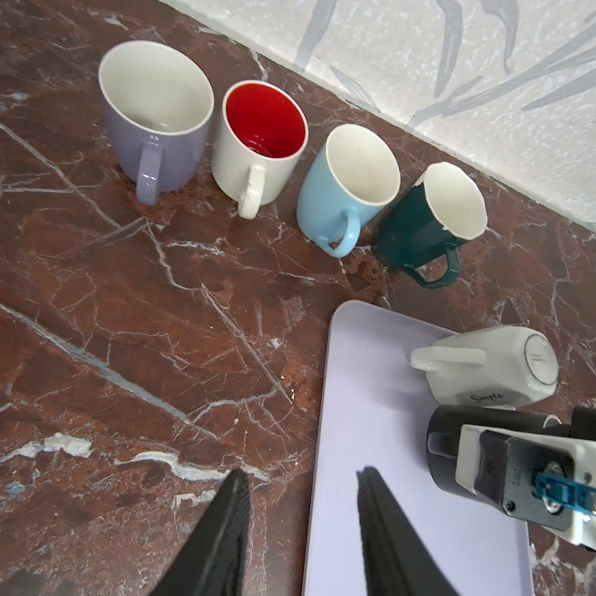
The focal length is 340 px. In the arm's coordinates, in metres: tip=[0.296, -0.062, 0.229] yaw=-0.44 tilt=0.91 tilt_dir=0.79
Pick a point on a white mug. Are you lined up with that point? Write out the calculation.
White mug: pixel (494, 366)
Going straight down, the gripper lands at: (195, 456)
Error right in the picture ≈ 0.258 m
Error up in the picture ≈ 0.071 m
Picture right, in the arm's axes = (cos(yaw), sin(yaw)) = (cos(-0.44), sin(-0.44)) = (0.905, -0.426)
Picture up, in the arm's axes = (-sin(yaw), cos(yaw)) = (0.426, 0.905)
Move = error right * picture right + error up * picture up = 0.258 * (0.905, -0.426) + 0.071 * (0.426, 0.905) = (0.264, -0.046) m
Goal = tip + move = (0.296, -0.062) + (0.264, -0.046) = (0.560, -0.108) m
Distance to move = sqrt(0.264^2 + (-0.046)^2) = 0.268 m
Lined up (within 0.02 m)? 0.268 >= 0.02, so no
